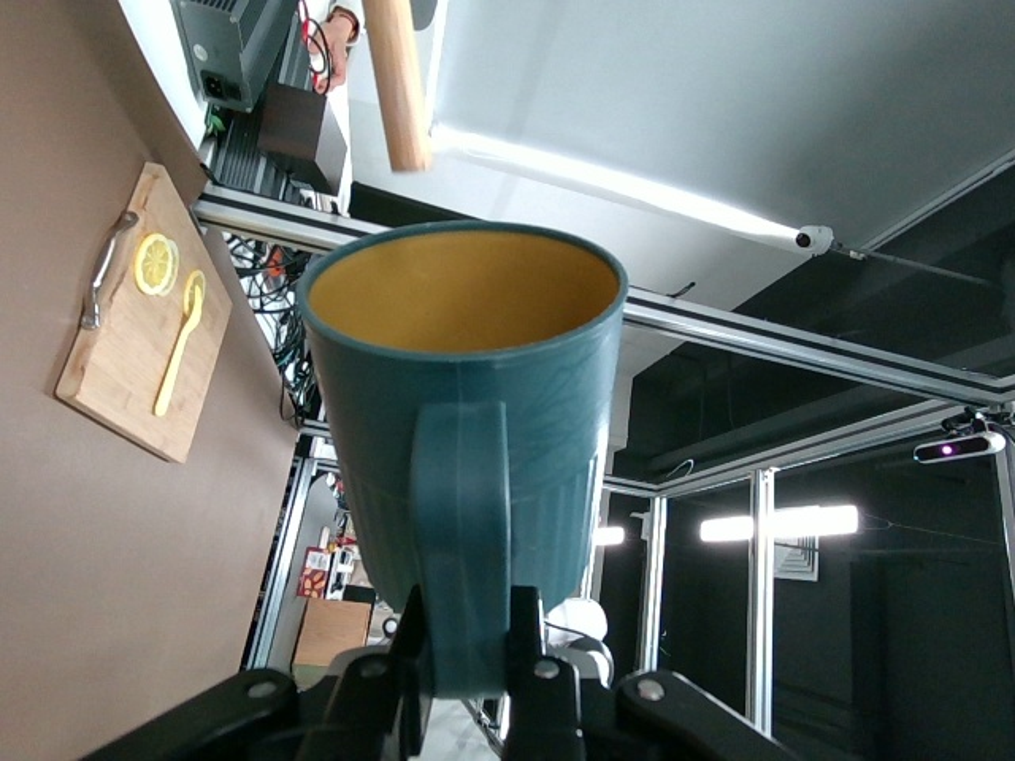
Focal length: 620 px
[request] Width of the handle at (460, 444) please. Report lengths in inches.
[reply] 0.7 inches
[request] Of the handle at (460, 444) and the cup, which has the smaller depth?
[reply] The handle
